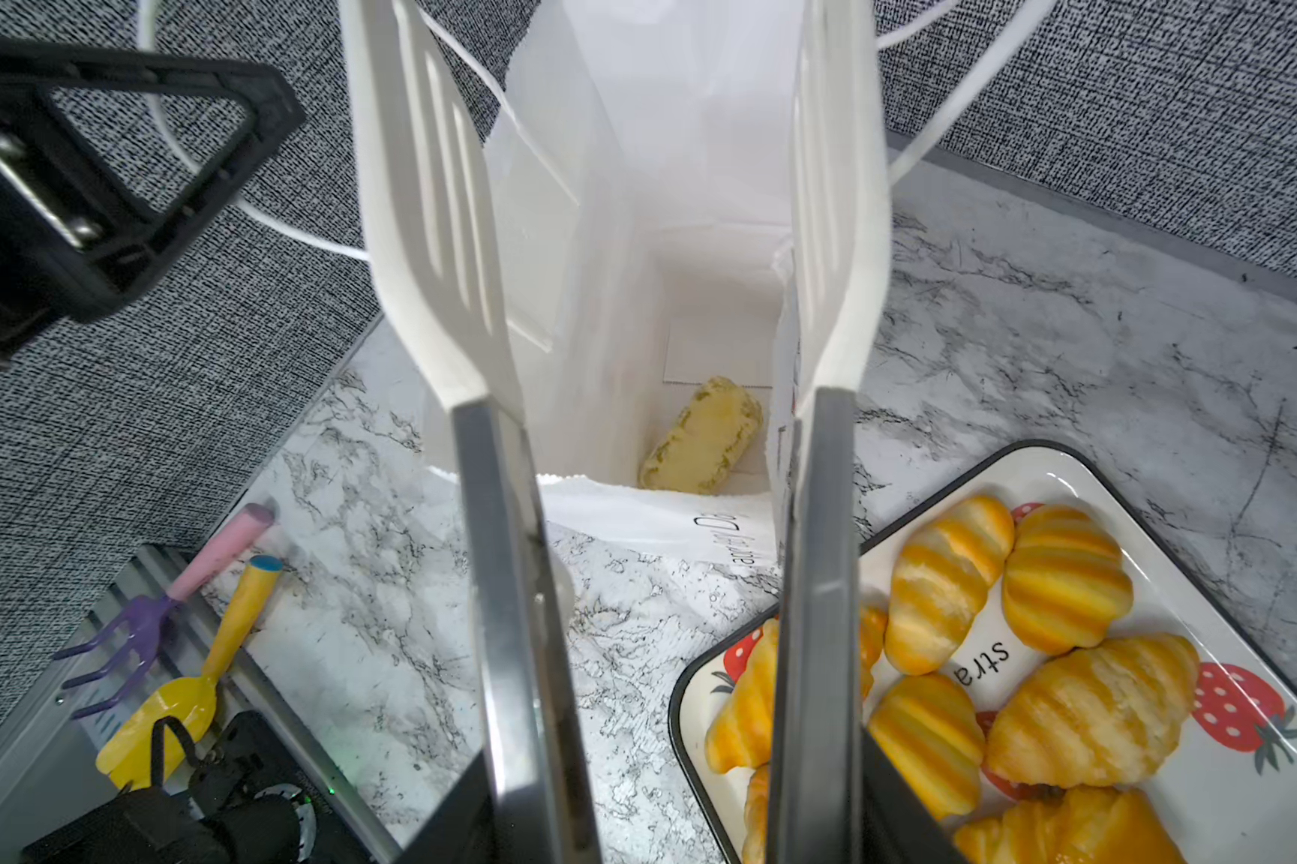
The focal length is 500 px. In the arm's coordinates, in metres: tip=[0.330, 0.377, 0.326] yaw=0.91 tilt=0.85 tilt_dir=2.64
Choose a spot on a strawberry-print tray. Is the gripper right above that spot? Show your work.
Strawberry-print tray: pixel (1259, 798)
Spot straight below the gripper: (750, 660)
Error right in the image ≈ 0.301 m
Error up in the image ≈ -0.075 m
Image right, in the arm's axes = (cos(yaw), sin(yaw)) = (cos(0.91), sin(0.91)) = (0.614, 0.790)
Image up, in the arm's axes = (-sin(yaw), cos(yaw)) = (-0.790, 0.614)
Move = error right × image right + error up × image up = 0.301 × (0.614, 0.790) + (-0.075) × (-0.790, 0.614) = (0.244, 0.192) m
Goal = tip + move = (0.330, 0.377) + (0.244, 0.192) = (0.574, 0.569) m
Distance to move = √(0.244² + 0.192²) = 0.310 m
Lined up (within 0.02 m)? 0.310 ≥ 0.02, so no
